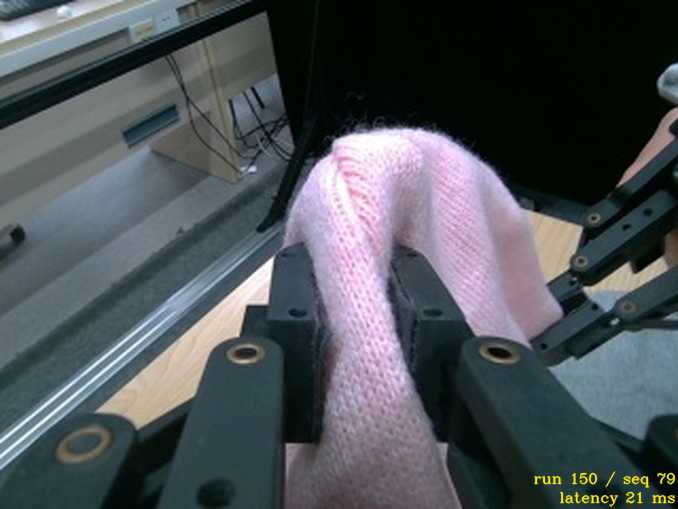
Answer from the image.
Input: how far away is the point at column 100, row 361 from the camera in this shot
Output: Depth: 120.6 cm.
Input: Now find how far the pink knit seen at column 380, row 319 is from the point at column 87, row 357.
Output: About 136.8 cm, straight-line.
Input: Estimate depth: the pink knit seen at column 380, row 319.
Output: 8.4 cm.
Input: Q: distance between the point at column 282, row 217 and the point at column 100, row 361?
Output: Looks like 74.4 cm.
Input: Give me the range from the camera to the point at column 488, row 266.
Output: It's roughly 12.6 cm from the lens.
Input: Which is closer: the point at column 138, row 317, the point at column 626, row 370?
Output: Going with the point at column 626, row 370.
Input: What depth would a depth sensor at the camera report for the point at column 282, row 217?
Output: Approximately 161.6 cm.
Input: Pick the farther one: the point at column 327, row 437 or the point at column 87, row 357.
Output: The point at column 87, row 357 lies farther out.
